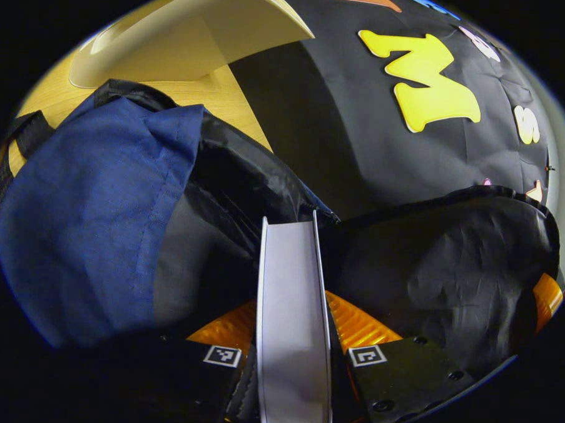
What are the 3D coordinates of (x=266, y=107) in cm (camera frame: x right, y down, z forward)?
(-4.1, -26.8, 39.0)

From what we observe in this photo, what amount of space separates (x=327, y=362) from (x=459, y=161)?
2.014ft

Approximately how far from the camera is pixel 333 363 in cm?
6.6

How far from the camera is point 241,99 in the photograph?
1.156 ft

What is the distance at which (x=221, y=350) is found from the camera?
0.204 feet

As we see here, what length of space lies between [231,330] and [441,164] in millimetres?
583

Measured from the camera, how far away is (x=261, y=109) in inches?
15.55

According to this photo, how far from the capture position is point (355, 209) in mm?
496

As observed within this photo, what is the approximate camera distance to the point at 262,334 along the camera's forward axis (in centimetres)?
8.5

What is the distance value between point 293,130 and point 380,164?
0.225 m

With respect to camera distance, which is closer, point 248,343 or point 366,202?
point 248,343

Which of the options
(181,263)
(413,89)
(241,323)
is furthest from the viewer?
(413,89)

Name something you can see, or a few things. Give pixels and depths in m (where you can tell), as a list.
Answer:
- white book (291, 326): 0.090 m
- bookshelf (186, 39)

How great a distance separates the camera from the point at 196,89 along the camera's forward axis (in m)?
0.209

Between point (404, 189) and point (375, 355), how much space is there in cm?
47.9

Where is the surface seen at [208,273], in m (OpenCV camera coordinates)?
(-0.059, 0.055, 0.140)

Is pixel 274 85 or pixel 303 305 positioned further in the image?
pixel 274 85

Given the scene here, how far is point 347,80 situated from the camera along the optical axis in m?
0.329
